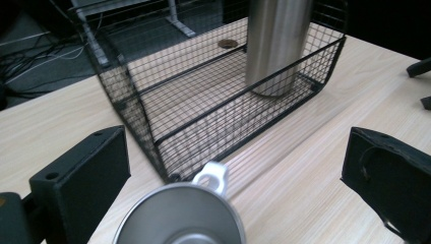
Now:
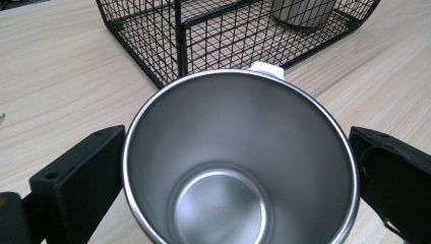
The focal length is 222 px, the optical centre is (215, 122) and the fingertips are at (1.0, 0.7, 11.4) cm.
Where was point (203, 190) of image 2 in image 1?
out of view
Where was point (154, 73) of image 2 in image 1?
[147, 149]
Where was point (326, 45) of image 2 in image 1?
[291, 111]
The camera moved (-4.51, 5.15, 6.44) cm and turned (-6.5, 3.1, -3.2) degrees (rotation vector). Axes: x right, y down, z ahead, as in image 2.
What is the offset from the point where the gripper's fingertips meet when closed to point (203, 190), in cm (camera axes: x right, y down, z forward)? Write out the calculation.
Match in image 1: out of view, so can't triangulate
Depth by eye: about 11.5 cm
Right of the camera = (x - centre x) * depth / focal length = (203 - 215) * 11.5 / 222 = -0.6 cm
Down from the camera = (y - centre y) * depth / focal length = (190 - 122) * 11.5 / 222 = 3.5 cm
Offset = (right, down, depth) - fingertips = (-0.6, 3.5, 11.5) - (1.0, 0.7, 11.4) = (-1.6, 2.8, 0.1) cm
Would closing now pinch that exact spot? no
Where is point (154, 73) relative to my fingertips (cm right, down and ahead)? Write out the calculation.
Match in image 1: (147, 149)
Lens distortion: small
Without the rotation = (147, 149) rotated by (6.5, -3.1, 3.2) degrees = (133, 120)
Parallax in y = 120 - 73 = 47 px
Pixels from centre = 120 - 122 = -2 px
Depth = (focal length * move down - pixels from centre * move ahead) / parallax = (222 * 5.15 - (-2) * 6.44) / 47 = (1143.3 - (-12.88)) / 47 = 1156.18 / 47 = 24.6 cm
Right of the camera = (x - centre x) * depth / focal length = (154 - 215) * 24.6 / 222 = -6.8 cm
Down from the camera = (y - centre y) * depth / focal length = (73 - 122) * 24.6 / 222 = -5.4 cm
Offset = (right, down, depth) - fingertips = (-6.8, -5.4, 24.6) - (1.0, 0.7, 11.4) = (-7.8, -6.1, 13.2) cm
Would closing now pinch that exact spot? no
